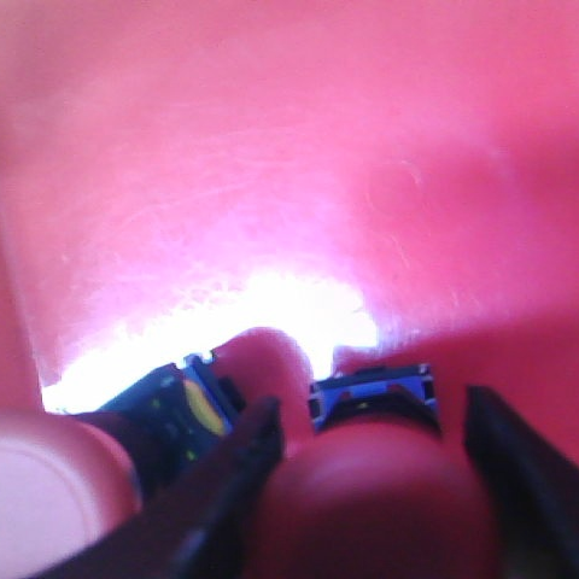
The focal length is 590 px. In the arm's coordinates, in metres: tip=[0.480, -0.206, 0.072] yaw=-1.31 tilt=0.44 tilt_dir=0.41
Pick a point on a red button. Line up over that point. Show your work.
Red button: at (373, 484)
Where the gripper would land: (383, 438)
Error right in the image: about 0.001 m
Error up in the image: about 0.000 m
Image right, in the arm's axes = (cos(yaw), sin(yaw)) = (cos(-1.31), sin(-1.31)) = (0.258, -0.966)
Image up, in the arm's axes = (-sin(yaw), cos(yaw)) = (0.966, 0.258)
Move = error right * image right + error up * image up = 0.001 * (0.258, -0.966) + 0.000 * (0.966, 0.258) = (0.000, -0.001) m
New position = tip + move = (0.480, -0.206) + (0.000, -0.001) = (0.480, -0.207) m
Distance to move = sqrt(0.000^2 + (-0.001)^2) = 0.001 m
Lined up before the move (within 0.02 m)? 0.001 < 0.02, so yes
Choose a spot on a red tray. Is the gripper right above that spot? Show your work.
Red tray: at (469, 181)
Where the gripper would land: (383, 438)
Error right in the image: about 0.022 m
Error up in the image: about 0.060 m
Image right, in the arm's axes = (cos(yaw), sin(yaw)) = (cos(-1.31), sin(-1.31)) = (0.258, -0.966)
Image up, in the arm's axes = (-sin(yaw), cos(yaw)) = (0.966, 0.258)
Move = error right * image right + error up * image up = 0.022 * (0.258, -0.966) + 0.060 * (0.966, 0.258) = (0.064, -0.006) m
New position = tip + move = (0.480, -0.206) + (0.064, -0.006) = (0.544, -0.212) m
Distance to move = sqrt(0.064^2 + (-0.006)^2) = 0.064 m
Lined up (within 0.02 m)? 0.064 >= 0.02, so no
